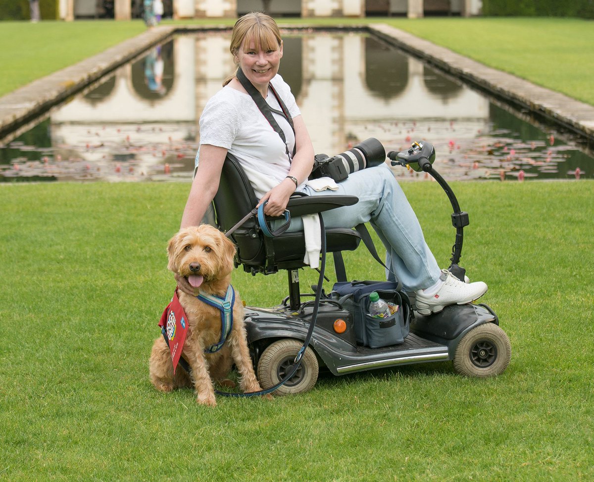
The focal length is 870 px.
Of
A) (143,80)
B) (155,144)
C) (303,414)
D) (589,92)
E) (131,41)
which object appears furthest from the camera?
(131,41)

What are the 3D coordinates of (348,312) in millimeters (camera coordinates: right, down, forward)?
(258, 362, 4395)

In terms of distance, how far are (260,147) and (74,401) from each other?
1.50m

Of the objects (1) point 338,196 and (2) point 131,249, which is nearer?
(1) point 338,196

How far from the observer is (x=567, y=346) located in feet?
15.5

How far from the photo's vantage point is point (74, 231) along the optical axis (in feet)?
24.6

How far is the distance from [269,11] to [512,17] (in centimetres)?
1243

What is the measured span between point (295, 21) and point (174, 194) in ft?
105

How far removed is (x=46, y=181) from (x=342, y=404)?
6.77 m

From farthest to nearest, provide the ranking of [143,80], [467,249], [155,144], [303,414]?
[143,80] → [155,144] → [467,249] → [303,414]

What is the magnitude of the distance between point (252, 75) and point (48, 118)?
467 inches

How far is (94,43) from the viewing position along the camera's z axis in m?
28.6

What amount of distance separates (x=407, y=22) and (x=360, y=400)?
3523 cm

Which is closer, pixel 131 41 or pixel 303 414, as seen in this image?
pixel 303 414

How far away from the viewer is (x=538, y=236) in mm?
7012

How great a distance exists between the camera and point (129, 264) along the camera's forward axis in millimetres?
6523

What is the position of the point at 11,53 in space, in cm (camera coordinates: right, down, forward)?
(-824, -541, 2514)

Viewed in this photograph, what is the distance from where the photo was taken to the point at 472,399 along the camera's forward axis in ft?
13.3

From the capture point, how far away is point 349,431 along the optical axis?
3.72 m

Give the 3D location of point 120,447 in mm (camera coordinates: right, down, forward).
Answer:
(-733, 855, 3611)

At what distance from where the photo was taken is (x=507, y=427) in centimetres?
371

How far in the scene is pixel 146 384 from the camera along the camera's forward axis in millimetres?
4363

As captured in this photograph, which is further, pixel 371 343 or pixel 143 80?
pixel 143 80
